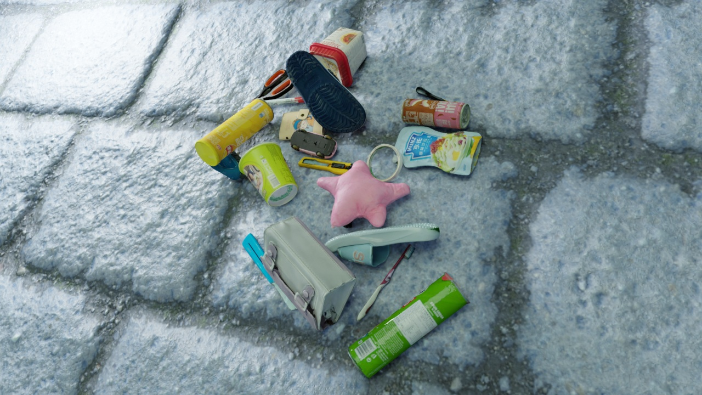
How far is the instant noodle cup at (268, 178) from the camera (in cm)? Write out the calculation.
Opposite edges: (255, 146), (282, 205)
Physical size across the view ≈ 15.2 cm
Size in pixels = √((282 - 255)² + (205 - 146)²) = 65 px
Focal length ≈ 500 px
Distance from the camera = focal length × physical size / size in pixels = 500 × 15.2 / 65 = 116.9 cm
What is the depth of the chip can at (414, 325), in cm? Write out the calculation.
Opposite edges: (356, 364), (457, 287)
Physical size across the view ≈ 23.5 cm
Size in pixels = √((457 - 356)² + (364 - 287)²) = 127 px
Distance from the camera = focal length × physical size / size in pixels = 500 × 23.5 / 127 = 92.5 cm
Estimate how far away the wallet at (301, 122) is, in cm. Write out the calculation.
Opposite edges: (278, 135), (323, 128)
Physical size across the view ≈ 11.3 cm
Size in pixels = √((323 - 278)² + (135 - 128)²) = 46 px
Distance from the camera = focal length × physical size / size in pixels = 500 × 11.3 / 46 = 122.8 cm
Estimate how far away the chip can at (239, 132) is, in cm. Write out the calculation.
Opposite edges: (200, 158), (271, 107)
Physical size across the view ≈ 21.4 cm
Size in pixels = √((271 - 200)² + (158 - 107)²) = 87 px
Distance from the camera = focal length × physical size / size in pixels = 500 × 21.4 / 87 = 123.0 cm
